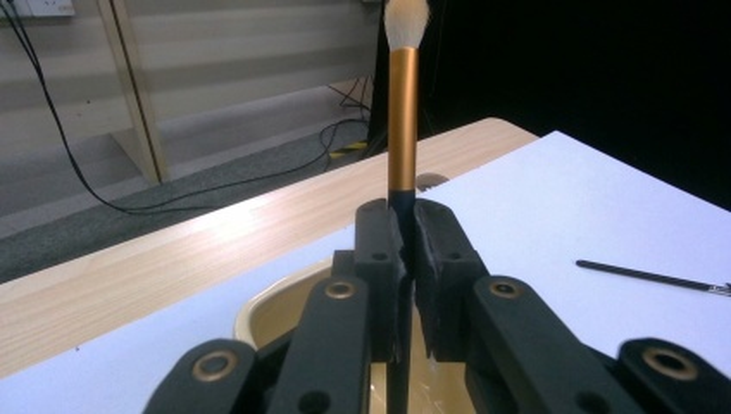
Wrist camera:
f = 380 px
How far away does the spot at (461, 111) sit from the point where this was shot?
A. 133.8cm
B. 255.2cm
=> A
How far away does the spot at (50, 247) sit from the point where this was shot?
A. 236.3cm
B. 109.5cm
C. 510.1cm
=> B
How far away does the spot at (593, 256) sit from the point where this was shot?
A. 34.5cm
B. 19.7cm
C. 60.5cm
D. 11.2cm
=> A
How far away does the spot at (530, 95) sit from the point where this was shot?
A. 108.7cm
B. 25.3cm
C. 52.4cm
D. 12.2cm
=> A
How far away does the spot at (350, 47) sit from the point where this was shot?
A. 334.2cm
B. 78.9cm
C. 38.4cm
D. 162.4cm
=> D
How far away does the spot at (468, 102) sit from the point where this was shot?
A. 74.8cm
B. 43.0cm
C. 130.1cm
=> C
